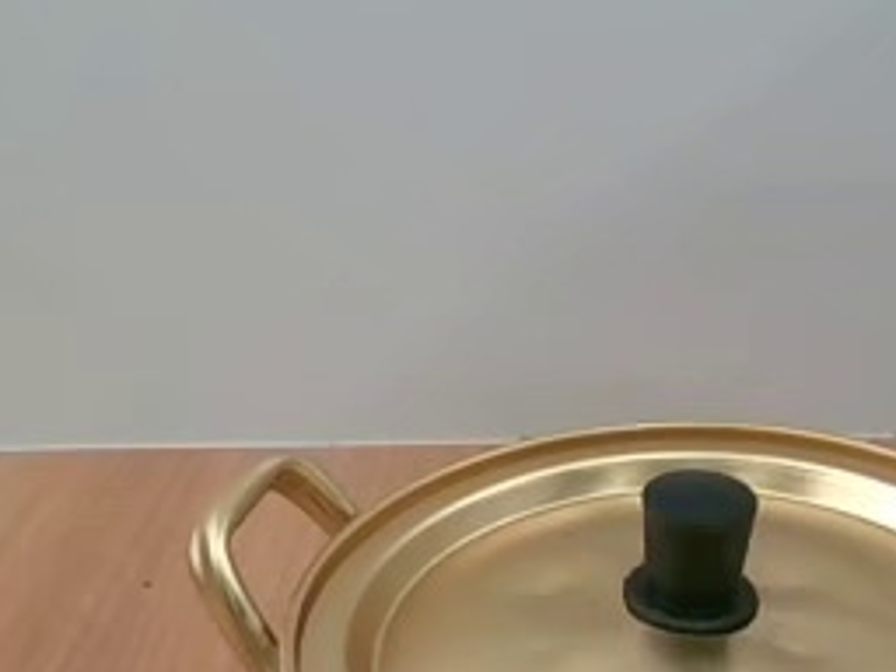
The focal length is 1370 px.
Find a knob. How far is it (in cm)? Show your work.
Location: (684, 589)
Edge pixels: (691, 470), (691, 635)
Apparent size = 635 − 470 = 165 px
Physical size ≈ 3.2 cm
Distance = focal length × physical size / apparent size = 1370 × 3.2 / 165 = 26.6 cm
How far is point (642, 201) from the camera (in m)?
0.46
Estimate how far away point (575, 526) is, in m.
0.31
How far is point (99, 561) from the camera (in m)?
0.44
